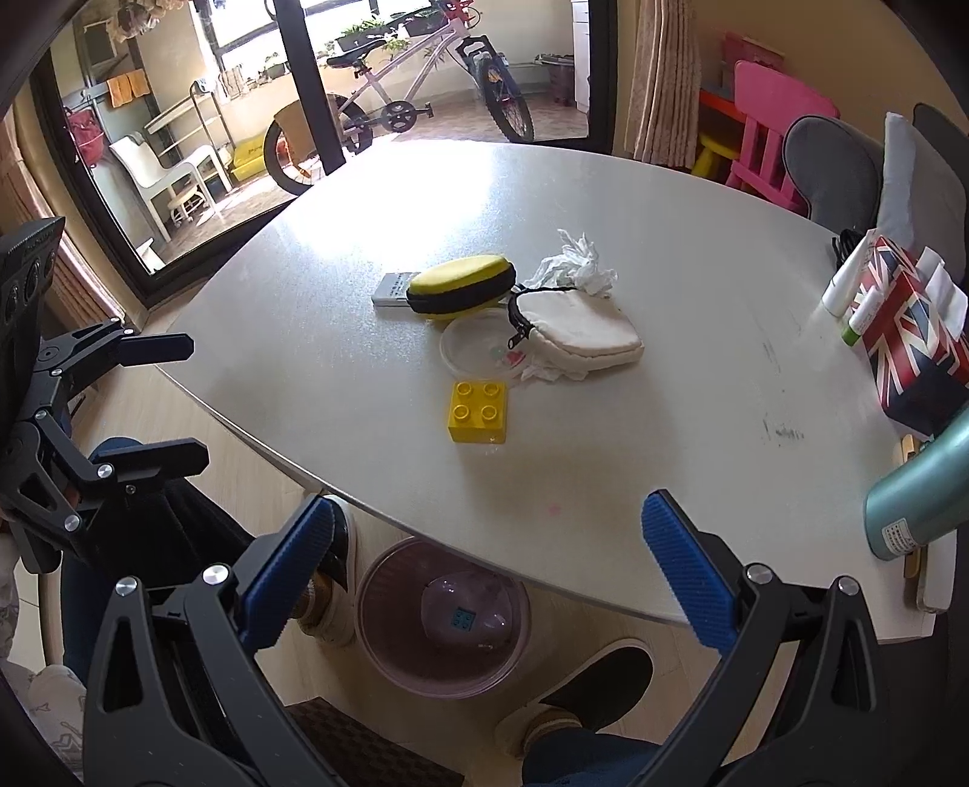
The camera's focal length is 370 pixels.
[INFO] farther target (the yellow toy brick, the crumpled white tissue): crumpled white tissue
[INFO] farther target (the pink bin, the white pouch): pink bin
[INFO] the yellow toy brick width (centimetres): 3
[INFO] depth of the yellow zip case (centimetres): 23
